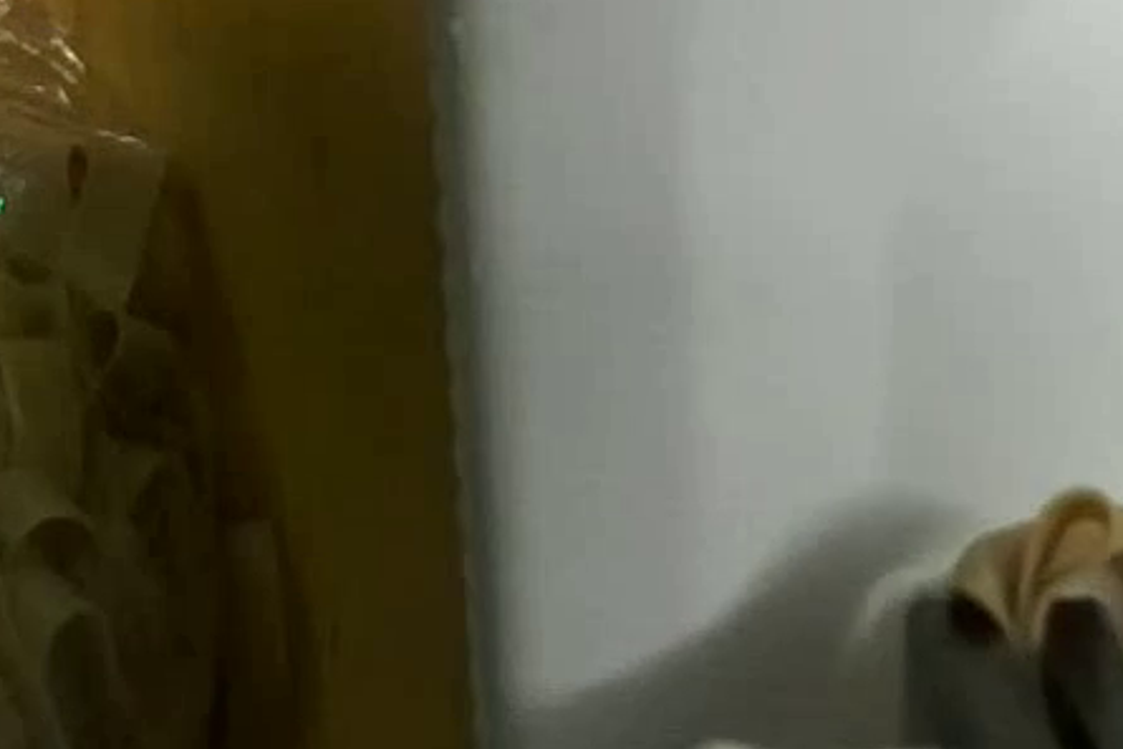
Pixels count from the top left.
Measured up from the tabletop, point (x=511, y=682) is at 159 mm.
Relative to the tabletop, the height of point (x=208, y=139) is 0 mm.
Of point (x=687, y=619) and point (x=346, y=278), point (x=346, y=278) is lower.
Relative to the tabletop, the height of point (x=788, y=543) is 158 mm.
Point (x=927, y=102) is 158 mm above the tabletop.
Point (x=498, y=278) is 159 mm above the tabletop.
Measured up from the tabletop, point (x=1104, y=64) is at 158 mm.
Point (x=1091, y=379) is 157 mm above the tabletop.
